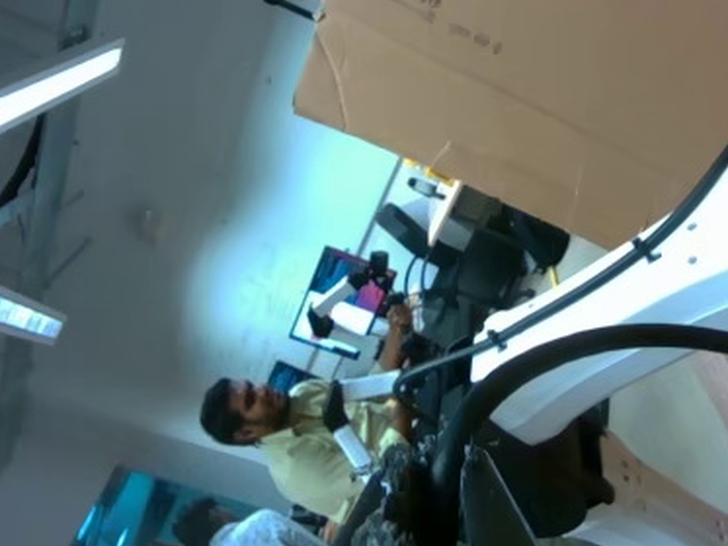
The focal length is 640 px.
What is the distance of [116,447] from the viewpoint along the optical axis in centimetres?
476.8

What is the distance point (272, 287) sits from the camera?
4.087 m

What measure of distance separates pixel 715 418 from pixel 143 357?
13.380 feet

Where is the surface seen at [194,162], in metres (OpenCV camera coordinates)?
(-0.953, -0.636, 3.773)

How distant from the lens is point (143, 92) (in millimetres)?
3620

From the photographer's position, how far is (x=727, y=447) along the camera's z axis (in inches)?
30.15

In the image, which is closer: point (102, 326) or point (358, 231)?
point (358, 231)

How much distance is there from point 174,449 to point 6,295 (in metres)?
1.763

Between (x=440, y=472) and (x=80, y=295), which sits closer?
(x=440, y=472)

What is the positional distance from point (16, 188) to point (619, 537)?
3740mm

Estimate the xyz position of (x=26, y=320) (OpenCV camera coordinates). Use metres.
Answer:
(-1.752, 0.246, 3.612)

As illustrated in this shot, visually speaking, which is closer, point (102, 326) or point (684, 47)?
point (684, 47)

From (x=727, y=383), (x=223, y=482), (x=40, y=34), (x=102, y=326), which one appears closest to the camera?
(x=727, y=383)

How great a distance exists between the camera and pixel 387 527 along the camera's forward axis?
69mm

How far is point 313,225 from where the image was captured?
12.714 ft

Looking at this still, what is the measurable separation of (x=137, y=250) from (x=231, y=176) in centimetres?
78.5

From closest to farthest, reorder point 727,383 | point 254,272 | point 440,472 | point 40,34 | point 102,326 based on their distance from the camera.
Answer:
point 440,472, point 727,383, point 40,34, point 254,272, point 102,326

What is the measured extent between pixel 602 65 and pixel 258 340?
3659 millimetres

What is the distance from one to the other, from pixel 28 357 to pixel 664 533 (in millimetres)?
4714

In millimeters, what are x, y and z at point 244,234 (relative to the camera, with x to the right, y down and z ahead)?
(-697, -233, 3947)

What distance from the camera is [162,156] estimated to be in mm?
3775

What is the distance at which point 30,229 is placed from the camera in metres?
3.840

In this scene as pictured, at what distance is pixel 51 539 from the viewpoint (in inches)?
180.03
